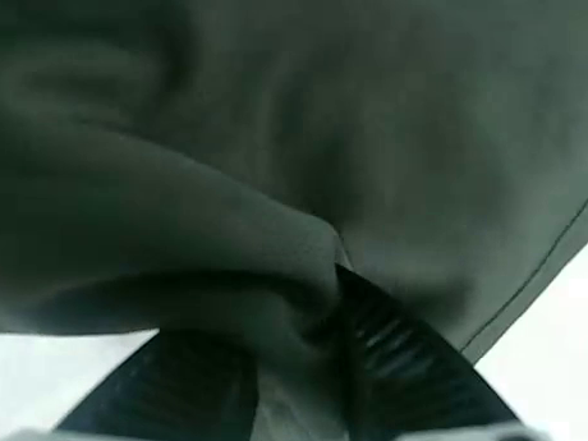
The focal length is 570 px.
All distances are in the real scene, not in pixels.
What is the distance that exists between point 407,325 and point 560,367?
0.394 ft

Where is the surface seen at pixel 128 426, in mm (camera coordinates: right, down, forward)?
(-23, 29, 84)

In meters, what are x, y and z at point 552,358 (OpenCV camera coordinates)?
(0.088, 0.047, 0.194)

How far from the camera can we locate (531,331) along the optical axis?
7.33 inches

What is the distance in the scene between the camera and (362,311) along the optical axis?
11.0 cm

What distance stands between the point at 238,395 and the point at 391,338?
1.10 inches

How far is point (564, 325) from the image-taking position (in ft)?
0.62

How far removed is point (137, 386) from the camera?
0.303 feet

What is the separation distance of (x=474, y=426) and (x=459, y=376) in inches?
0.44

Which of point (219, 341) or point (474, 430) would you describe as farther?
point (219, 341)

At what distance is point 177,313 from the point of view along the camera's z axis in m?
0.11

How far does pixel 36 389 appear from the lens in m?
0.14

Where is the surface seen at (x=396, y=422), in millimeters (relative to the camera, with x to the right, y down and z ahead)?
(15, 29, 83)

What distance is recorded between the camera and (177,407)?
0.291ft

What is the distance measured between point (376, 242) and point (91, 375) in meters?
0.08

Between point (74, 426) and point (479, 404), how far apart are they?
58 millimetres

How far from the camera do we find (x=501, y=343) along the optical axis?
184mm

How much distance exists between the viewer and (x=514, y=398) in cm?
19.6
